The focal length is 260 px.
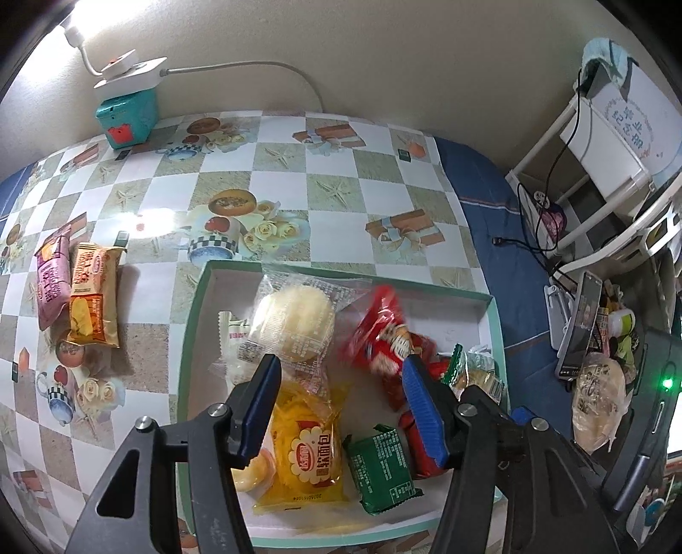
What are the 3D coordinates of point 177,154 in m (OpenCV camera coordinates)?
(-0.212, -0.180, 0.258)

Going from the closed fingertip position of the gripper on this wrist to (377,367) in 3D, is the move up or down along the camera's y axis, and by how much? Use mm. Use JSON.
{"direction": "down", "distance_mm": 20}

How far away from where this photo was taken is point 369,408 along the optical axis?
0.205 meters

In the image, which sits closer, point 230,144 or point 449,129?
point 230,144

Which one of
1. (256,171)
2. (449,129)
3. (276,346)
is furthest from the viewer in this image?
(449,129)

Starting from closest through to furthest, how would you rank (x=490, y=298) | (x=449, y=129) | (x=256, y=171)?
(x=490, y=298) → (x=256, y=171) → (x=449, y=129)

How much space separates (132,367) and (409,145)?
1.485 ft

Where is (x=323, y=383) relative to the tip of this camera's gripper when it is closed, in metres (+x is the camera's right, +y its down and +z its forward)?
(-0.010, 0.023, 0.030)

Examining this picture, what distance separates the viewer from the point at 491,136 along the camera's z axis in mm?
397

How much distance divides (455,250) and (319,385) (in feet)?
0.775

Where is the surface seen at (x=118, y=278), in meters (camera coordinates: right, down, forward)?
(-0.217, -0.014, 0.189)

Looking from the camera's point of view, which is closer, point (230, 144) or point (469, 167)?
point (230, 144)

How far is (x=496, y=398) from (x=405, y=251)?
0.178m

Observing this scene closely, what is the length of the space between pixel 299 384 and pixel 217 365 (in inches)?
2.98

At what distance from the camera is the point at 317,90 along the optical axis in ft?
1.012

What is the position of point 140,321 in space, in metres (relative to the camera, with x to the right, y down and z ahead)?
(-0.178, 0.026, 0.183)

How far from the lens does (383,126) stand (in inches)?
13.70

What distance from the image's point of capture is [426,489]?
0.184 meters

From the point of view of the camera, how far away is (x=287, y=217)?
257mm

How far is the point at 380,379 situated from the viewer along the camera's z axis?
21.6cm

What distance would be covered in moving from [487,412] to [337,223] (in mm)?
233

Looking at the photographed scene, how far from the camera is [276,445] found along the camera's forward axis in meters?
0.146

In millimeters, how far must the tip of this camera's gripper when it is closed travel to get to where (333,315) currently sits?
46

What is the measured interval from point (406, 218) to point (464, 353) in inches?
6.76

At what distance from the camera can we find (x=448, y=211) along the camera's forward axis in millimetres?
319

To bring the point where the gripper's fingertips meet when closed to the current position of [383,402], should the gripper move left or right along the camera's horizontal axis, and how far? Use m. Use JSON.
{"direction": "right", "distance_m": 0.038}

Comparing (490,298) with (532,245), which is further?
(532,245)
